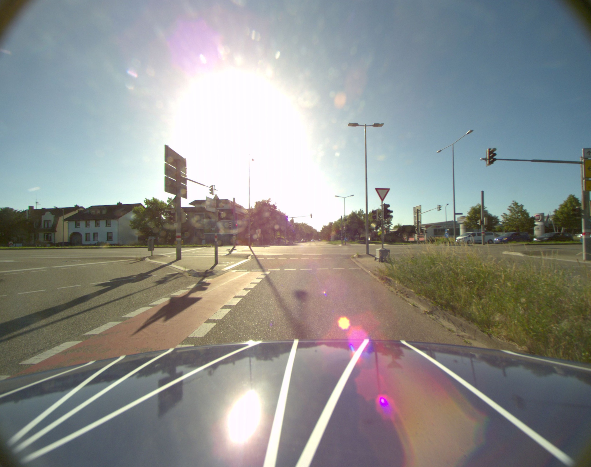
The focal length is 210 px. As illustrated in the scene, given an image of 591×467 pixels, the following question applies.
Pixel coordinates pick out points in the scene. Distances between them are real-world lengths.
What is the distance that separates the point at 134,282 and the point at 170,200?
4587 cm

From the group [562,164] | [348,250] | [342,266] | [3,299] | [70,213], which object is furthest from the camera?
[70,213]

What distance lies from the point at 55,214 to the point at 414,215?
82.6m

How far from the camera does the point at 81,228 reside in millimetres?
48280

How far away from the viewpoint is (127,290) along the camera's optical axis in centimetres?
646

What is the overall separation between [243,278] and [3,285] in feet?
28.3

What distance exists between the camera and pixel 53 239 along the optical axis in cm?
4982

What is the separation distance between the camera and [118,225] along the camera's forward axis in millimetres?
46111

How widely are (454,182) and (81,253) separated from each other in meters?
38.9

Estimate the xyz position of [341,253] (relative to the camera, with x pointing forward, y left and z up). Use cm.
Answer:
(1719, -375, -147)

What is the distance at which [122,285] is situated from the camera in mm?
7184

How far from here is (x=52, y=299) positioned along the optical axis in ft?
18.9

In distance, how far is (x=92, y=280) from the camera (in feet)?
26.5

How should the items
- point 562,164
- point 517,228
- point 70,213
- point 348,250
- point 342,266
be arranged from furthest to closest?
point 70,213 > point 517,228 > point 348,250 > point 562,164 > point 342,266

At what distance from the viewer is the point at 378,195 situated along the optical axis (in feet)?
36.0

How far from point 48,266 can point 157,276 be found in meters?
8.86

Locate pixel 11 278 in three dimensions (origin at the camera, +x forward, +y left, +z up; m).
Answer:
(8.58, 11.80, -1.77)

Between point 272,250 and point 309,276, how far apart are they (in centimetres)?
1179

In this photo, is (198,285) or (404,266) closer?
(404,266)

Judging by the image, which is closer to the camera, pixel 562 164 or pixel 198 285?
pixel 198 285

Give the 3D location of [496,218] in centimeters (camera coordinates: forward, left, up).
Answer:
(4324, -4173, 369)

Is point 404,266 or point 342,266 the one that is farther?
point 342,266

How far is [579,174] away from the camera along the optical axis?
11.2m
